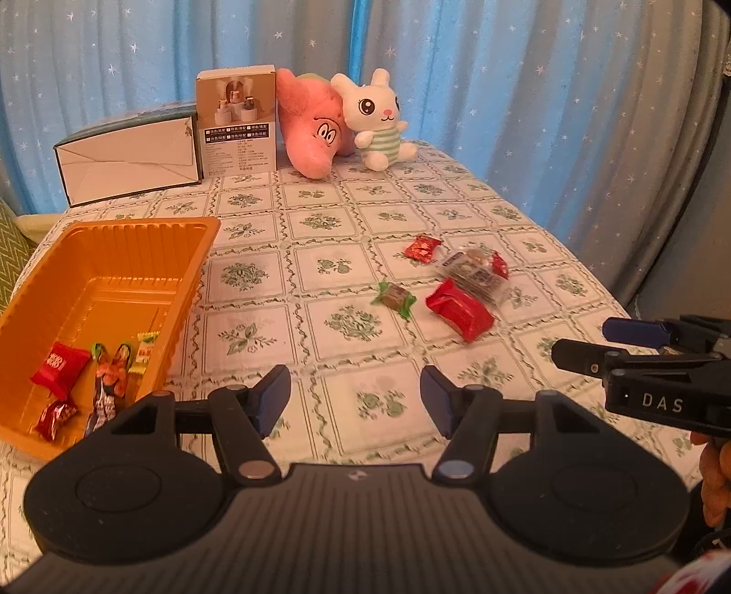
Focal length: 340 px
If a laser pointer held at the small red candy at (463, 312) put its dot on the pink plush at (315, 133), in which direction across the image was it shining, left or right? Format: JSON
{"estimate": "left"}
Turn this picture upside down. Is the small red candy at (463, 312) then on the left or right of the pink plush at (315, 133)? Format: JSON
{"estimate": "left"}
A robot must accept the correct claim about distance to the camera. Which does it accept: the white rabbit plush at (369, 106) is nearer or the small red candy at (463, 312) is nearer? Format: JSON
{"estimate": "the small red candy is nearer"}
